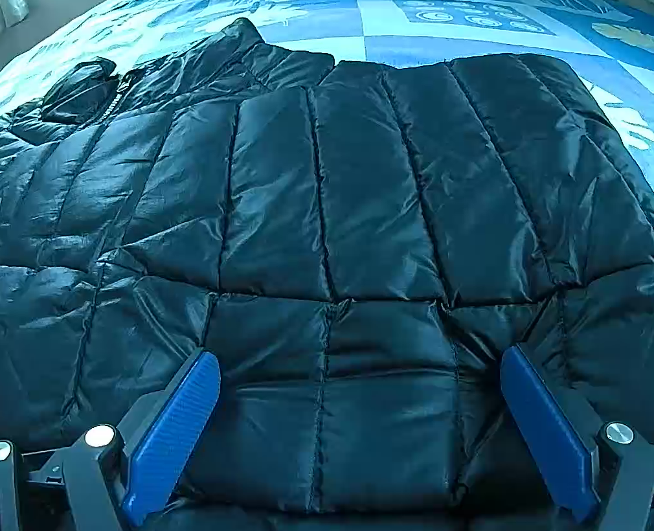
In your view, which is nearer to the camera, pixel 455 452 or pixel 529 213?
pixel 455 452

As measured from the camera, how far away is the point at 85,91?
25.4 centimetres

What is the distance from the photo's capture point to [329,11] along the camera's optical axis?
403 mm

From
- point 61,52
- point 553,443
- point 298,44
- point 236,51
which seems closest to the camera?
point 553,443

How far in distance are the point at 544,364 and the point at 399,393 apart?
0.04 meters

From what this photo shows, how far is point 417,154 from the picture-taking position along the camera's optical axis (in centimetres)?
14.9

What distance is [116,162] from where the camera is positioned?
0.597 ft

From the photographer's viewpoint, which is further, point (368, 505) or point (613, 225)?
point (613, 225)

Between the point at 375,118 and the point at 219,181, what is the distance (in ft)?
0.24

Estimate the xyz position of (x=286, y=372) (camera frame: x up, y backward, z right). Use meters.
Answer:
(-0.030, -0.108, -0.011)

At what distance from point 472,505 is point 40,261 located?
7.28 inches

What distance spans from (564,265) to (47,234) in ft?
0.69

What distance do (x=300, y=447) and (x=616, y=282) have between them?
0.10 metres

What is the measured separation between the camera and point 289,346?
11.1cm

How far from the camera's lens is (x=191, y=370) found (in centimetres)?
9.5

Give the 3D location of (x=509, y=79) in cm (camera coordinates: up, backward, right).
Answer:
(9.2, -16.7, 8.8)

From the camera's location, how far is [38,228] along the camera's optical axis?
15.9cm

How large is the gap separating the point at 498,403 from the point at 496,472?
0.02m

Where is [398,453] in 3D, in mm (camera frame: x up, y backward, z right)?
(-46, -90, 17)

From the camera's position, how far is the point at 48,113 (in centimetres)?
24.2

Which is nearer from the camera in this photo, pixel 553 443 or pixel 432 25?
pixel 553 443

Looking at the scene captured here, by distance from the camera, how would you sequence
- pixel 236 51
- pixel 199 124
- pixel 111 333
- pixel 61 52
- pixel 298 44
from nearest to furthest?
pixel 111 333 < pixel 199 124 < pixel 236 51 < pixel 298 44 < pixel 61 52

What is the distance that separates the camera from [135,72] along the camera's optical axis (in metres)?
0.27
